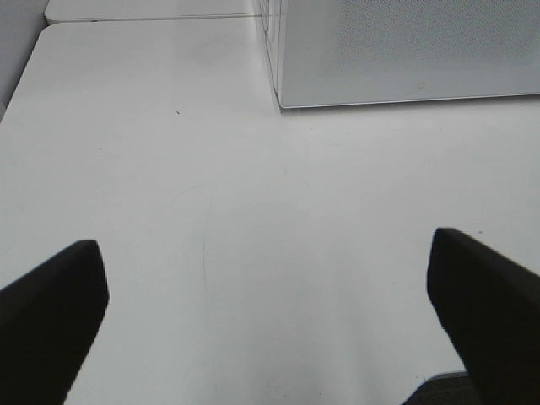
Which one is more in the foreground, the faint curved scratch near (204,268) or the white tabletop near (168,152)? The faint curved scratch, I think.
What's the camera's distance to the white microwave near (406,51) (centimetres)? Maybe 47.9 cm.
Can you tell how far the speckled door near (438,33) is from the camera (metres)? Roughly 0.466 m.
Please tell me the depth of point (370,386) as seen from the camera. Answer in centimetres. 33.5 cm from the camera.
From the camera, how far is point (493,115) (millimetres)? The camera is 546 mm from point (493,115).
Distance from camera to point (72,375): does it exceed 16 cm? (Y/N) N
